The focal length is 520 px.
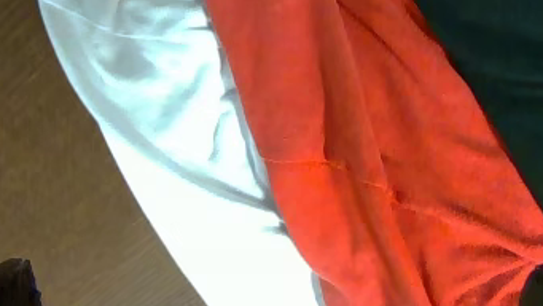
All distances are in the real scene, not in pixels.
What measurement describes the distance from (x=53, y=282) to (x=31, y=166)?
6.3 centimetres

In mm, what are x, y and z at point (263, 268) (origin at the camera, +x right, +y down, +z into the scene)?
(-4, 55, 257)

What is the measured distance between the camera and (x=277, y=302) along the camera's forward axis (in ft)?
0.856

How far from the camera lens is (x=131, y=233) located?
0.869 feet

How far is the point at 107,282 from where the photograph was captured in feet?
0.899

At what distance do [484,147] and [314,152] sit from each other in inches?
2.84

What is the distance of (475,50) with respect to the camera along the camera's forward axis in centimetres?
20.9

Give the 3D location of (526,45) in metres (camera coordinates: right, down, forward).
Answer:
(0.103, -0.043, 0.203)

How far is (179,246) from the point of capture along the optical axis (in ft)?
0.857

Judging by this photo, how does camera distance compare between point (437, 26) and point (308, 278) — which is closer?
point (437, 26)

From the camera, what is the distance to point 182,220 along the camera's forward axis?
25.7cm

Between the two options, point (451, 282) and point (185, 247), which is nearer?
point (451, 282)

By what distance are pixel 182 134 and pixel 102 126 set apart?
0.130ft

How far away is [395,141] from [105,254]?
6.13 inches

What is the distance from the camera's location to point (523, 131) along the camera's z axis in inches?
8.38

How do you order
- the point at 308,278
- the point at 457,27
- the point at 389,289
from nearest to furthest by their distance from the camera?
the point at 457,27, the point at 389,289, the point at 308,278

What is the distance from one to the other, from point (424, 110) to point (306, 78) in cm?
5.3

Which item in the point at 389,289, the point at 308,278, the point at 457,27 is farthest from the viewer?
the point at 308,278

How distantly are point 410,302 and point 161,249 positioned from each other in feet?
0.398

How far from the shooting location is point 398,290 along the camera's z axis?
0.746 ft

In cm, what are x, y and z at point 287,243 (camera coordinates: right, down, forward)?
(0.8, 4.2, 25.1)

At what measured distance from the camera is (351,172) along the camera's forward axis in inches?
8.65
